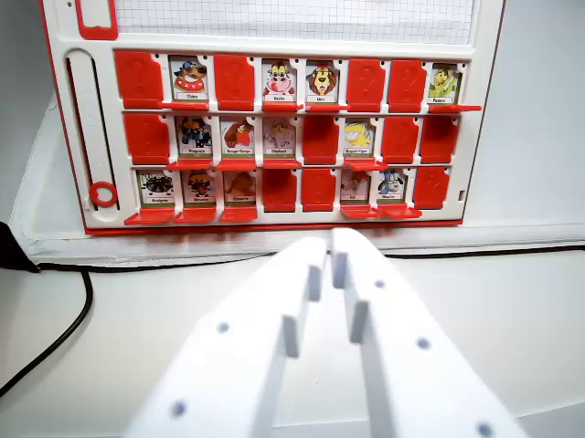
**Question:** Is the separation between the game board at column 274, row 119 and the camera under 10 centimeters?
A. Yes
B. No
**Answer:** B.

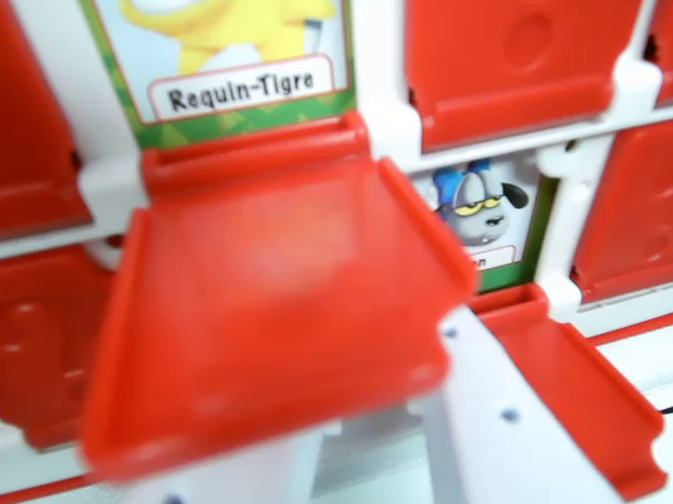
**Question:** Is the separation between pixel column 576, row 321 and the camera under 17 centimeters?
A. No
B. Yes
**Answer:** B.

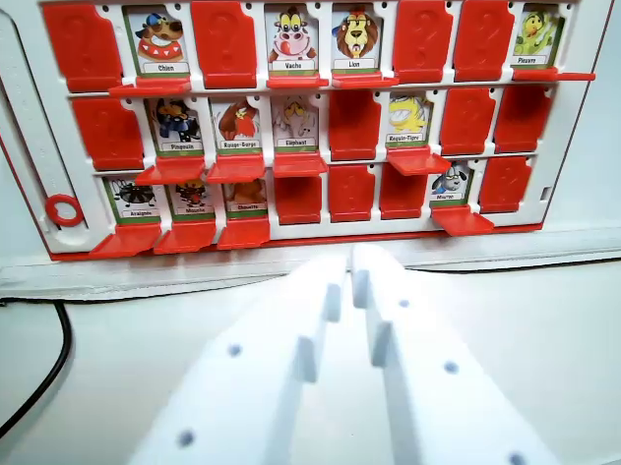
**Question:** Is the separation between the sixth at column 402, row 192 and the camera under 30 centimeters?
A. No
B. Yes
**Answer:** B.

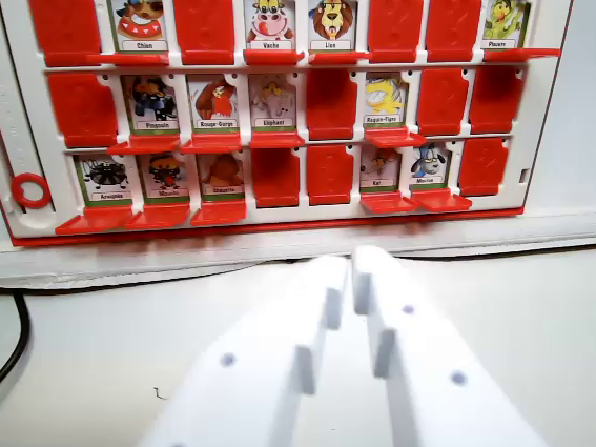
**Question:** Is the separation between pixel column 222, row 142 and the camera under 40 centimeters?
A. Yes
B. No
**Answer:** A.

